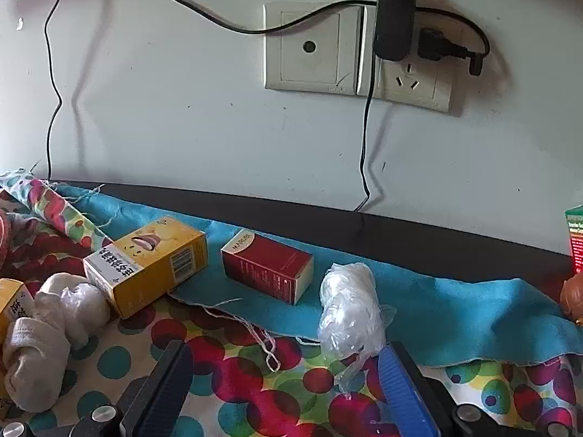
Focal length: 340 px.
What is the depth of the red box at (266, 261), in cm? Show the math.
Actual span ≈ 3.8 cm
Opposite edges: (256, 289), (275, 240)
Apparent span = sqrt((275 - 256)^2 + (289 - 240)^2) = 53 px
Depth = focal length * actual span / apparent span = 340 * 3.8 / 53 = 24.4 cm
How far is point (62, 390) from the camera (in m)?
0.170
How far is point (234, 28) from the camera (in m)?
0.249
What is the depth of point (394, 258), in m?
0.282
